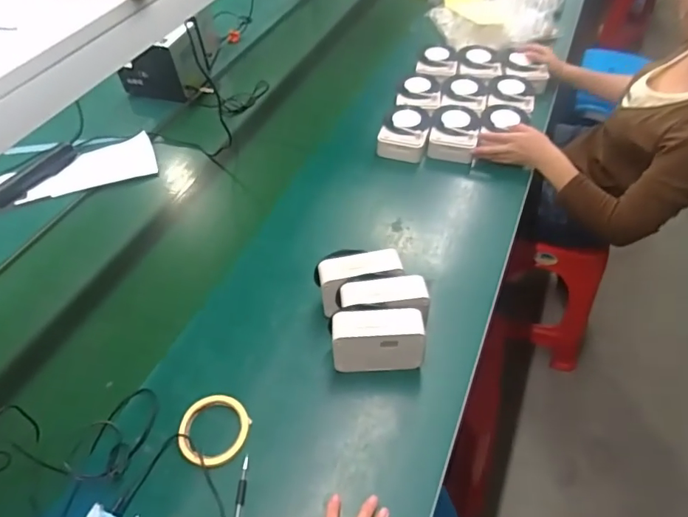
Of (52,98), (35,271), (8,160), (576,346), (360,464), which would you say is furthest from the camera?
(576,346)

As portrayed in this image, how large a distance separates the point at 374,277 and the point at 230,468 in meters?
0.32

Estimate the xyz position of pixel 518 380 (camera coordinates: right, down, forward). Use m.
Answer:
(0.511, 0.358, 1.410)

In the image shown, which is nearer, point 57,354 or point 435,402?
point 435,402

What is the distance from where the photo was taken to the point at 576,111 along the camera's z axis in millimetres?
1734

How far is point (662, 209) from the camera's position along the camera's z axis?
0.86 m

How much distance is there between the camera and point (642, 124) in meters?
0.86

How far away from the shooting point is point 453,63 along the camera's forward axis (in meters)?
1.16

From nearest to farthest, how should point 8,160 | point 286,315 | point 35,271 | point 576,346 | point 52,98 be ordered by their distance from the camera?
point 52,98
point 286,315
point 35,271
point 8,160
point 576,346

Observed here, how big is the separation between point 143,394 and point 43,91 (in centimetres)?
42.5

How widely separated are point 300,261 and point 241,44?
853 millimetres

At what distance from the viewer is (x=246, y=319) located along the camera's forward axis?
772mm

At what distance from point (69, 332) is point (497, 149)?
860 mm

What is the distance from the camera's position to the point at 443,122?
1.01 m

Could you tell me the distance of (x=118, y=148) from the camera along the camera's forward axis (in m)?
1.09

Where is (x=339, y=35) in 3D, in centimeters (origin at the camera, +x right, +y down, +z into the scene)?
(-1.2, -66.5, 143.3)

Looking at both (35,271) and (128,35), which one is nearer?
(128,35)

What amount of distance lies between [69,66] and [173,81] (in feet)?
2.44

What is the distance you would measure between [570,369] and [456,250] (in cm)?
82.3

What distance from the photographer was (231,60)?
4.527 feet

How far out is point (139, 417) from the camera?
67.0 centimetres

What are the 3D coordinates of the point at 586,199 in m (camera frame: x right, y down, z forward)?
(0.463, -0.114, 0.920)

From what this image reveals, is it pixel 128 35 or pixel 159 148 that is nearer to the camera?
pixel 128 35
